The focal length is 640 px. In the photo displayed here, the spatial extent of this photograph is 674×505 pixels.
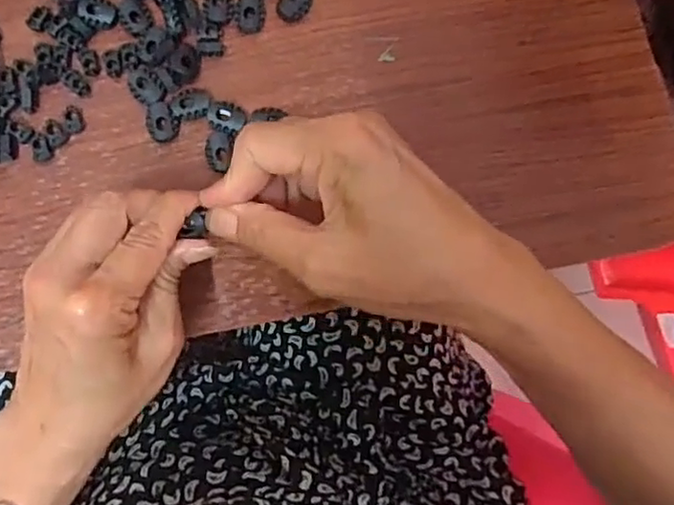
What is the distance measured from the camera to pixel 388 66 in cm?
37.1

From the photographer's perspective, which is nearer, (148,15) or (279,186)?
(279,186)

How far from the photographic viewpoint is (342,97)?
0.366m

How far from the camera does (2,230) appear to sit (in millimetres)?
333

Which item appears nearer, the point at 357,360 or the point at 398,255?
the point at 398,255

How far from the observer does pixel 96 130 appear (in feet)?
1.136

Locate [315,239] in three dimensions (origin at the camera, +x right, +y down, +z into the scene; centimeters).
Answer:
(-1.0, -0.5, 25.1)

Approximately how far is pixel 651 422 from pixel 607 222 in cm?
11.9

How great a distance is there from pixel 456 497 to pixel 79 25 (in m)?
0.407

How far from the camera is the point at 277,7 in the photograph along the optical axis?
36.1 centimetres

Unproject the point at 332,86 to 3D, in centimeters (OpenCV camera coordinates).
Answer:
(-0.4, -9.6, 36.6)

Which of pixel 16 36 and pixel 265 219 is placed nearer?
pixel 265 219

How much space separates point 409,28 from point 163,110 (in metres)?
0.151

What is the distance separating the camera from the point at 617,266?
3.010 ft

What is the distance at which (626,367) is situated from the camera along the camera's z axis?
0.989 ft

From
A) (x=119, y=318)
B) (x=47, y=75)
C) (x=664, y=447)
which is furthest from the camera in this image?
(x=47, y=75)

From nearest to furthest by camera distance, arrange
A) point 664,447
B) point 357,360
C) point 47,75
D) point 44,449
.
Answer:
point 44,449, point 664,447, point 47,75, point 357,360

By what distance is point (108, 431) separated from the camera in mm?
275

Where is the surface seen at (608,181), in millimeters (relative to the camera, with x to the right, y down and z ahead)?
(148, -42, 384)

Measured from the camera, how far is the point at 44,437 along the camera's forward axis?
10.61 inches

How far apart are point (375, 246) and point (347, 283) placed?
1.9cm

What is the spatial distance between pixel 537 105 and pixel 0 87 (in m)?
0.303

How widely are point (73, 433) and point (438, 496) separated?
29.3 cm
